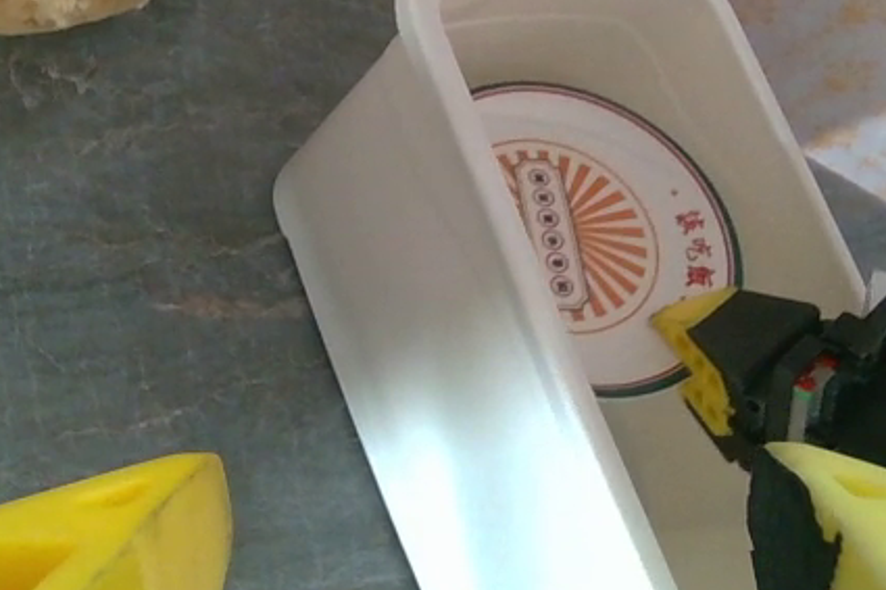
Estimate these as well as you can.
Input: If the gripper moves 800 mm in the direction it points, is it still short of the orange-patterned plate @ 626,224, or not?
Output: no
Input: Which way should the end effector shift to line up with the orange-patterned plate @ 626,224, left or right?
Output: right
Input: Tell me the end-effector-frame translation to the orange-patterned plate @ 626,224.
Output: 2.8 in right, then 5.2 in down, then 12.2 in forward
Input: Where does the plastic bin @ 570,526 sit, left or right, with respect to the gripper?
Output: right
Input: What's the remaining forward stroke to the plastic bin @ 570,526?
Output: 5.7 in
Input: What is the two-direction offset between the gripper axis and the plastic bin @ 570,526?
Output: 1.2 in right, then 6.7 in down
